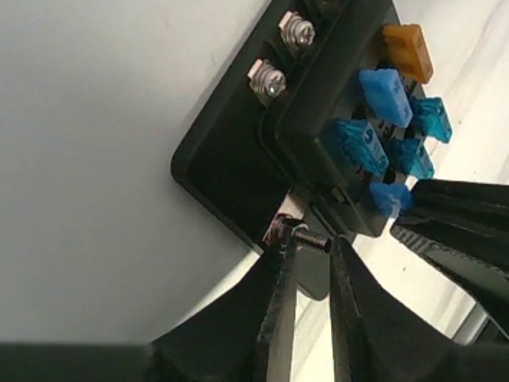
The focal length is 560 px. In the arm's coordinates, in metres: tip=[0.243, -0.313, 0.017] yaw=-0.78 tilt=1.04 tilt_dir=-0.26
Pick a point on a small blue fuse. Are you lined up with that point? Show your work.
Small blue fuse: at (359, 138)
Where the gripper would land, going straight down: (276, 238)
Offset right in the picture ~ 0.007 m
Offset up in the picture ~ 0.031 m
Picture right, in the arm's axes = (cos(yaw), sin(yaw)) = (cos(-0.78), sin(-0.78)) = (0.711, -0.703)
Picture up, in the arm's axes = (-sin(yaw), cos(yaw)) = (0.703, 0.711)
Move = offset right * picture right + offset up * picture up = 0.007 * (0.711, -0.703) + 0.031 * (0.703, 0.711) = (0.027, 0.017) m
Target = tip + move = (0.243, -0.313) + (0.027, 0.017) = (0.270, -0.296) m
Length of the move = sqrt(0.027**2 + 0.017**2) = 0.032 m
Lined up (within 0.02 m)? 0.032 >= 0.02, so no
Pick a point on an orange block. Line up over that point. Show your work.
Orange block: at (406, 45)
Where the gripper would land, going straight down: (276, 238)
Offset right in the picture ~ 0.029 m
Offset up in the picture ~ 0.049 m
Picture right, in the arm's axes = (cos(yaw), sin(yaw)) = (cos(-0.78), sin(-0.78)) = (0.711, -0.703)
Picture up, in the arm's axes = (-sin(yaw), cos(yaw)) = (0.703, 0.711)
Move = offset right * picture right + offset up * picture up = 0.029 * (0.711, -0.703) + 0.049 * (0.703, 0.711) = (0.055, 0.014) m
Target = tip + move = (0.243, -0.313) + (0.055, 0.014) = (0.298, -0.299) m
Length of the move = sqrt(0.055**2 + 0.014**2) = 0.057 m
Already lined up (within 0.02 m)? 0.057 >= 0.02, so no
